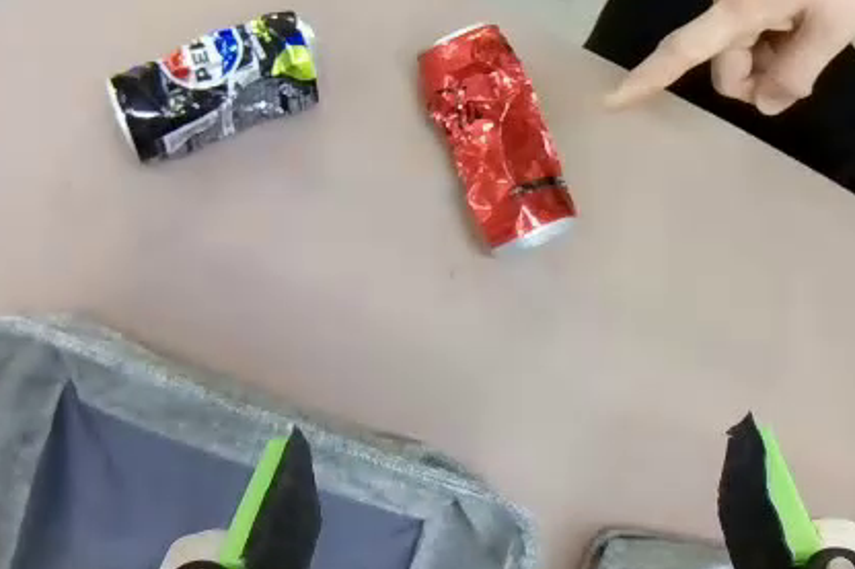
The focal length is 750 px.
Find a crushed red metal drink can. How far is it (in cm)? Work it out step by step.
Location: (477, 89)
Endpoints: (451, 33), (541, 240)
Apparent span = sqrt((541 - 451)**2 + (240 - 33)**2) = 226 px
Physical span ~ 12.3 cm
Distance from the camera = focal length * physical span / apparent span = 750 * 12.3 / 226 = 40.8 cm
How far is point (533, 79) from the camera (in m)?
0.460
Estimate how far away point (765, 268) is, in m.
0.493
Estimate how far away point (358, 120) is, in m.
0.422
